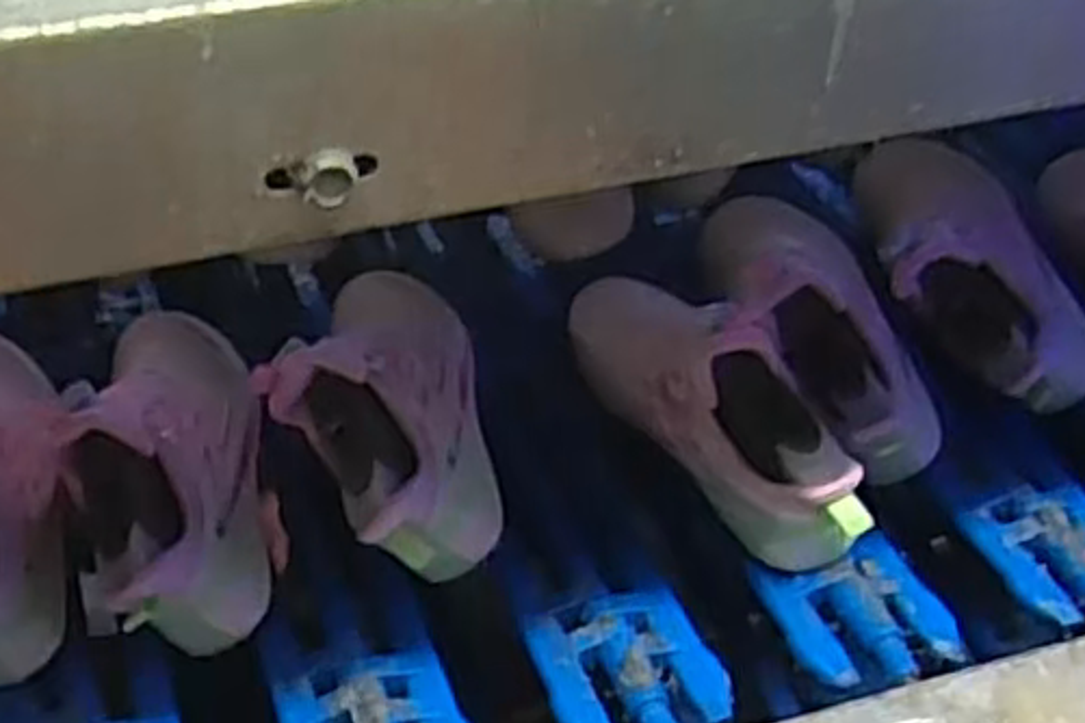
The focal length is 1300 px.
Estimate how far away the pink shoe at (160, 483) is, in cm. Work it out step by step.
Edges: (154, 311), (195, 655)
Real size across the line of sight ≈ 19.8 cm
Size in pixels = √((195 − 154)² + (655 − 311)²) = 346 px
Distance = focal length × real size / size in pixels = 1300 × 19.8 / 346 = 74.4 cm
